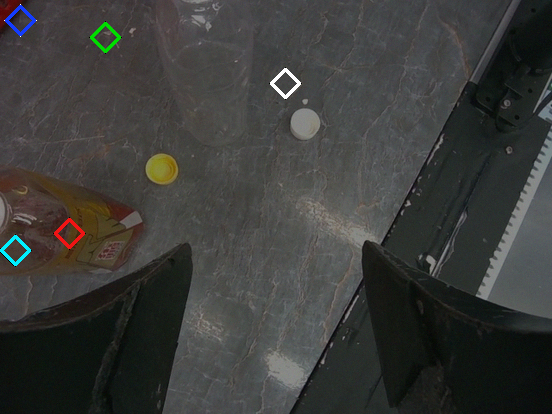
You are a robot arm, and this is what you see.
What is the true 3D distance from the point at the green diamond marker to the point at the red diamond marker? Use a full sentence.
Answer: Measured in 3D, the distance from the point at the green diamond marker to the point at the red diamond marker is 0.263 metres.
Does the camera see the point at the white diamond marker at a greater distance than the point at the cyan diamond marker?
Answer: yep
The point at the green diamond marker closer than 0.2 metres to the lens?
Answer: nope
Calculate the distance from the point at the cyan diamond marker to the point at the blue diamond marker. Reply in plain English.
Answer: Straight-line distance, the point at the cyan diamond marker to the point at the blue diamond marker: 0.308 metres.
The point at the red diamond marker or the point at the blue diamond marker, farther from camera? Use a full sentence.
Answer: Between the point at the red diamond marker and the point at the blue diamond marker, the one lying at greater depth is the point at the blue diamond marker.
